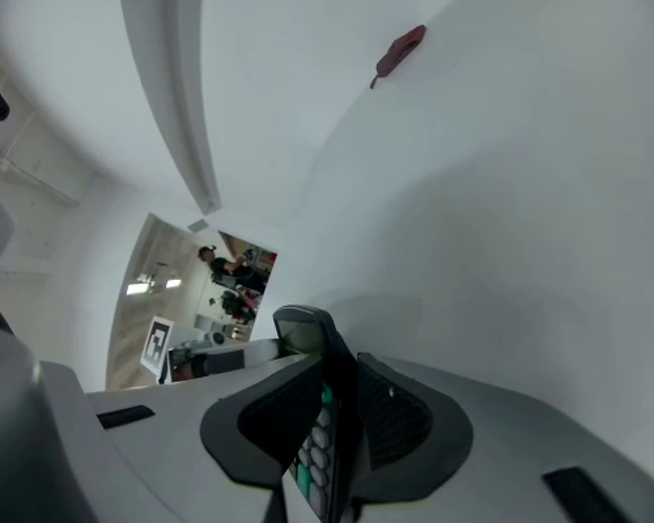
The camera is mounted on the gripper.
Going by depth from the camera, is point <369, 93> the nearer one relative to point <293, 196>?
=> yes
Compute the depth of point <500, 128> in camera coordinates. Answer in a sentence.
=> Point <500, 128> is at a depth of 83 mm.
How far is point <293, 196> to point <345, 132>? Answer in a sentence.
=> The segment joining point <293, 196> and point <345, 132> has a length of 784 mm.
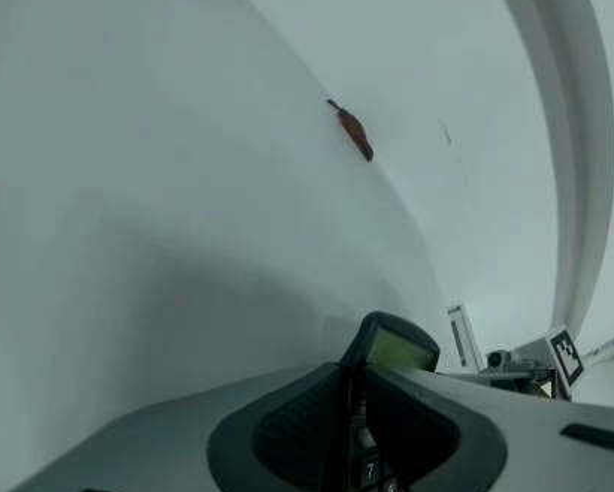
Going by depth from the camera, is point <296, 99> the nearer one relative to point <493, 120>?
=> yes
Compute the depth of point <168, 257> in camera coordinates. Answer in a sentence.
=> Point <168, 257> is at a depth of 99 mm.
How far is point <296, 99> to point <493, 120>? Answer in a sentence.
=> The segment joining point <296, 99> and point <493, 120> has a length of 533 mm.
